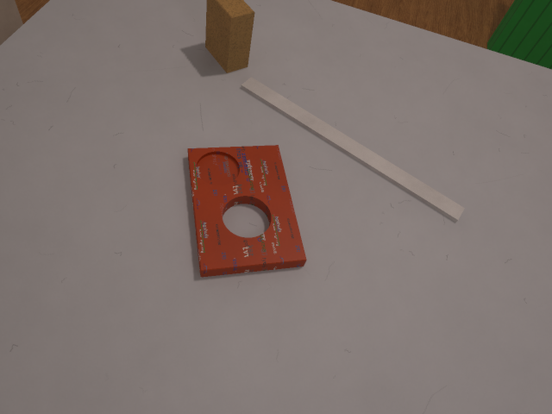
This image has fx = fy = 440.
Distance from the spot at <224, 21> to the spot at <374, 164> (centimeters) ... 20.2 cm
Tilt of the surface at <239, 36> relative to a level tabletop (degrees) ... 90 degrees
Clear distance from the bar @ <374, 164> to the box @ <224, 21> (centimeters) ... 1.8 cm
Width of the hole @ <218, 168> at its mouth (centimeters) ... 3.8 cm
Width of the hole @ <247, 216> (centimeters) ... 4.1 cm
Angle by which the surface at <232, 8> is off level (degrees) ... 0 degrees
